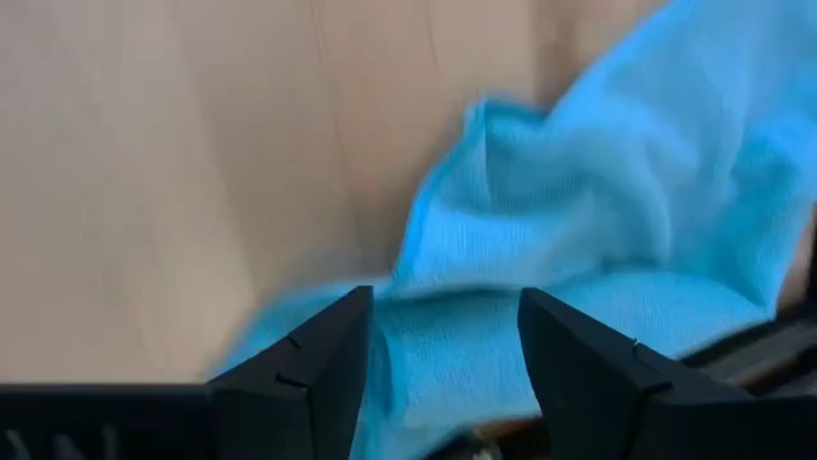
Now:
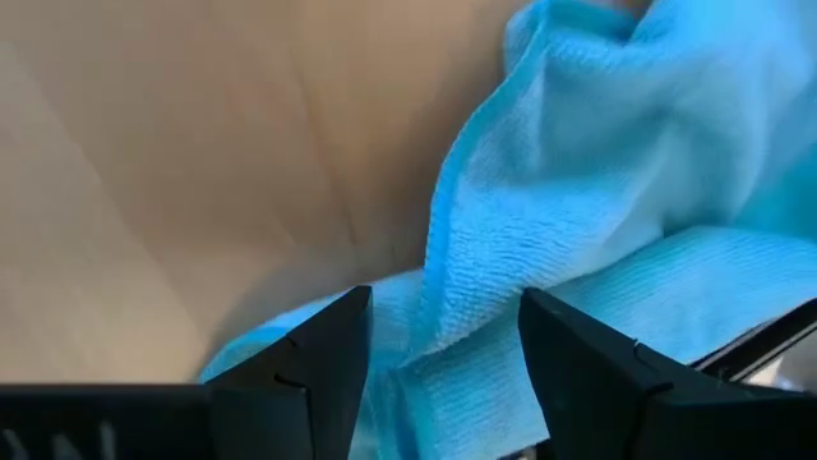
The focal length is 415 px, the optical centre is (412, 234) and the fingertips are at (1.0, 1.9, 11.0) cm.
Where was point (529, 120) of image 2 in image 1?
[478, 171]
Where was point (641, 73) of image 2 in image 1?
[553, 146]
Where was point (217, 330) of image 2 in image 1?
[263, 291]
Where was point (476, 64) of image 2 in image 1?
[448, 133]
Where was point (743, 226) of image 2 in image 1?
[673, 270]
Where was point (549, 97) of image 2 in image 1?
[489, 159]
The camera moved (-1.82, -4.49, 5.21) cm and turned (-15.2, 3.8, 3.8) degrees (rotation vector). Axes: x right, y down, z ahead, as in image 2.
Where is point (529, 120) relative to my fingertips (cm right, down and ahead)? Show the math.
Same point in image 1: (478, 171)
Lens distortion: small
Without the rotation = (478, 171) rotated by (15.2, -3.8, -3.8) degrees = (446, 48)
Parallax in x = 446 − 529 = -83 px
Pixels from centre = 446 − 412 = 34 px
Depth = (focal length × move right − pixels from centre × move ahead) / parallax = (415 × (-1.82) − 34 × 5.21) / (-83) = (-755.3 − 177.14) / (-83) = -932.44 / (-83) = 11.2 cm
Right of the camera = (x − centre x) × depth / focal length = (529 − 412) × 11.2 / 415 = 3.2 cm
Down from the camera = (y − centre y) × depth / focal length = (120 − 234) × 11.2 / 415 = -3.1 cm
Offset = (right, down, depth) − fingertips = (3.2, -3.1, 11.2) − (1.0, 1.9, 11.0) = (2.2, -5.0, 0.2) cm
Is that point where the fingertips would close? no
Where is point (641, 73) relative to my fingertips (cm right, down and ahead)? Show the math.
Same point in image 1: (553, 146)
Lens distortion: small
Without the rotation = (553, 146) rotated by (15.2, -3.8, -3.8) degrees = (525, 15)
Parallax in x = 525 − 641 = -116 px
Pixels from centre = 525 − 412 = 113 px
Depth = (focal length × move right − pixels from centre × move ahead) / parallax = (415 × (-1.82) − 113 × 5.21) / (-116) = (-755.3 − 588.73) / (-116) = -1344.03 / (-116) = 11.6 cm
Right of the camera = (x − centre x) × depth / focal length = (641 − 412) × 11.6 / 415 = 6.4 cm
Down from the camera = (y − centre y) × depth / focal length = (73 − 234) × 11.6 / 415 = -4.5 cm
Offset = (right, down, depth) − fingertips = (6.4, -4.5, 11.6) − (1.0, 1.9, 11.0) = (5.4, -6.4, 0.6) cm
Is that point where the fingertips would close? no
